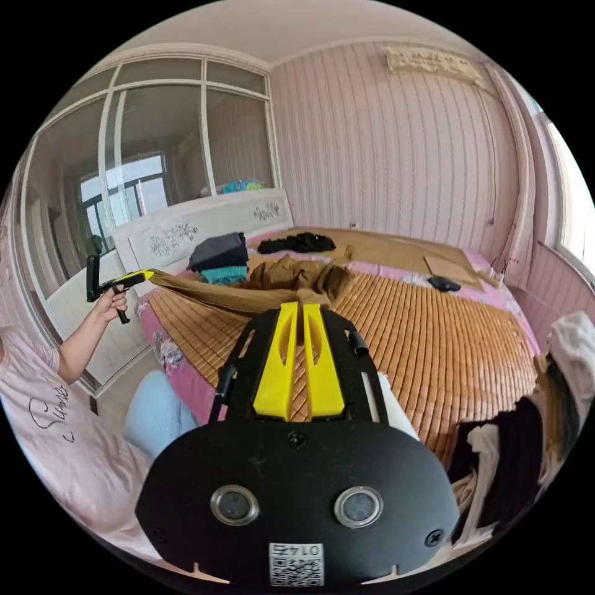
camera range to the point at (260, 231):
169 cm
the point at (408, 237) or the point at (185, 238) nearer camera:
the point at (185, 238)
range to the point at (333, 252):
114 cm
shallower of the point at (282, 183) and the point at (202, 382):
the point at (202, 382)
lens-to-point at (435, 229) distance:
123 cm
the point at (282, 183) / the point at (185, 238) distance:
135 cm
